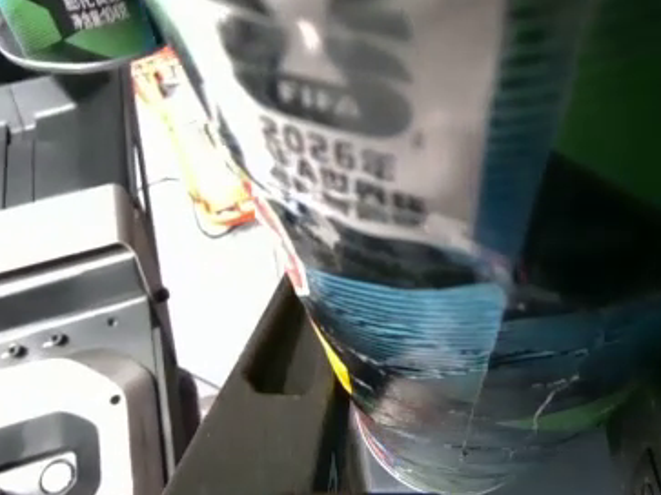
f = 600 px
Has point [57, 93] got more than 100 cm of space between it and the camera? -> nope
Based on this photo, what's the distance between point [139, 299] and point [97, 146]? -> 11.4 cm
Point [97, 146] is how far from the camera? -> 44.6 cm
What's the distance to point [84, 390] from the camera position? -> 36.9 cm
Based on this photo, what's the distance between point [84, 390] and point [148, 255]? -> 10.1 cm
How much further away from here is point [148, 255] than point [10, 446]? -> 7.0 cm
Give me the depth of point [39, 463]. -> 36.0 cm
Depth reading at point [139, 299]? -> 42.2 cm
